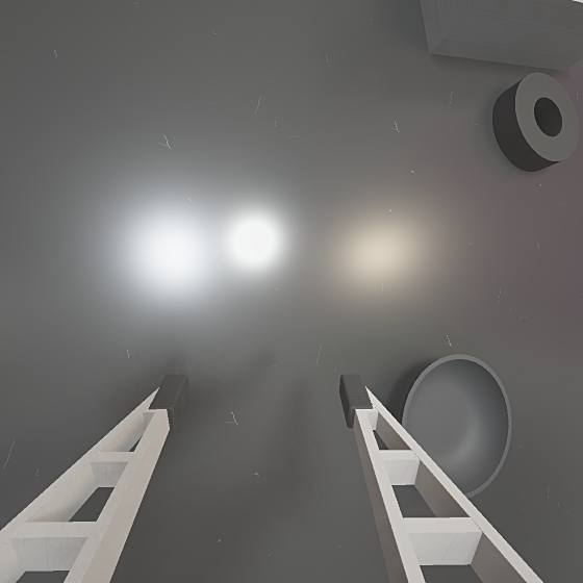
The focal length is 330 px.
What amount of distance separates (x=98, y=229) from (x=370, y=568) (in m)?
0.247

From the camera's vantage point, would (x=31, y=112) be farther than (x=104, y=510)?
Yes

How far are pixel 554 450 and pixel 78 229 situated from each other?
35.8 centimetres

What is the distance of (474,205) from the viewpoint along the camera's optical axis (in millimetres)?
250

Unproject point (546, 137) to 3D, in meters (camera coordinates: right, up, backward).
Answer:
(0.197, 0.119, -0.255)

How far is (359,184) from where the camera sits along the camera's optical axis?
0.716ft

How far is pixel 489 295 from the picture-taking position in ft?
0.814

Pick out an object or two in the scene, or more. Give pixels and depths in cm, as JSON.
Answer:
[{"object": "bowl", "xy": [459, 420], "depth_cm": 22.4}]

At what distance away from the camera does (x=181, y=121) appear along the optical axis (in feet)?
0.602

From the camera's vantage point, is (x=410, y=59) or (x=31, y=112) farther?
(x=410, y=59)

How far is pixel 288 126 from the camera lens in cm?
20.5

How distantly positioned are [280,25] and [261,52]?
0.081ft

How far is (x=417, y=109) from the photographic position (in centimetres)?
24.0

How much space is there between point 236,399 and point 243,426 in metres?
0.015

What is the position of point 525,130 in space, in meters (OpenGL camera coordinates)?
(0.175, 0.121, -0.248)

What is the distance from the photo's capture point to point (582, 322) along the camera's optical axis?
28.0 cm

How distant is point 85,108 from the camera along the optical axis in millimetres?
168

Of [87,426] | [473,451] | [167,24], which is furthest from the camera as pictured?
[473,451]
